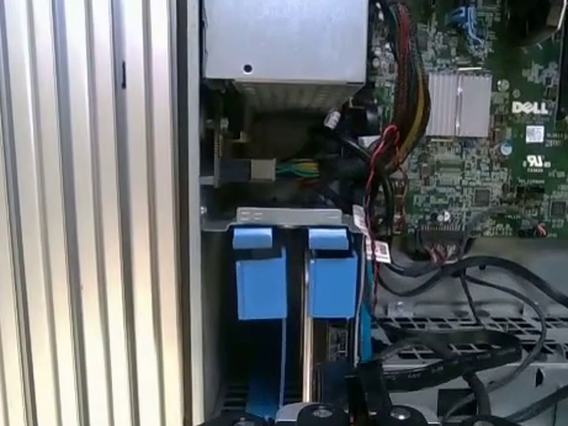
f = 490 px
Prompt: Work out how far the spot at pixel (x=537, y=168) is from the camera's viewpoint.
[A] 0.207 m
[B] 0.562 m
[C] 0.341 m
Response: C

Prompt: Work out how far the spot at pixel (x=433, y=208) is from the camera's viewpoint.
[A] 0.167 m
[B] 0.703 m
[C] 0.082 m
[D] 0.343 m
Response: D

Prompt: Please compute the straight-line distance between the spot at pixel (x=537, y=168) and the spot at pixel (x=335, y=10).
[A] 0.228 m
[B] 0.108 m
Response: A

